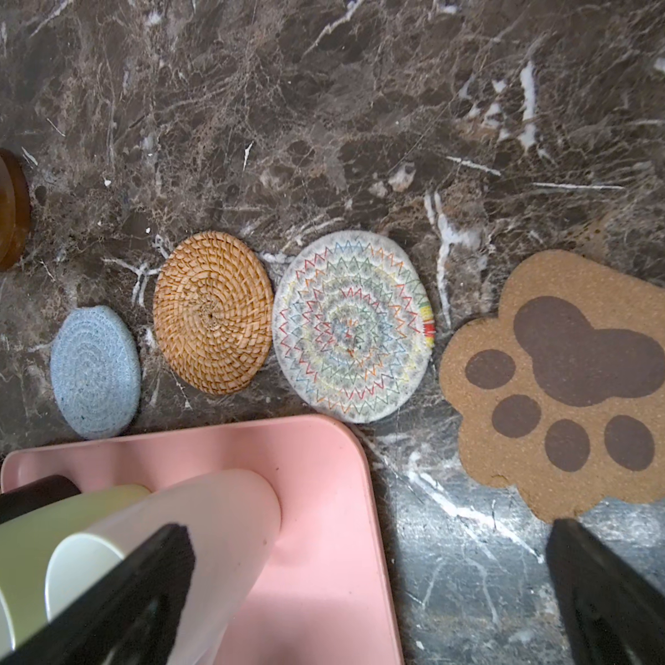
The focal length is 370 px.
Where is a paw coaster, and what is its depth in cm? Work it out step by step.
Position in the image: (564, 379)
Opposite edges: (529, 506), (619, 273)
Size in pixels = √((619 - 529)² + (506 - 273)²) = 250 px
Actual size ≈ 11.7 cm
Distance from the camera = focal length · actual size / size in pixels = 370 · 11.7 / 250 = 17.3 cm
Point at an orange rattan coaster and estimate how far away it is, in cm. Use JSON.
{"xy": [213, 285], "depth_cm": 26.0}
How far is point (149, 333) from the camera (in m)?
0.292
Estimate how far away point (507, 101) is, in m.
0.191
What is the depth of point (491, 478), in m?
0.201
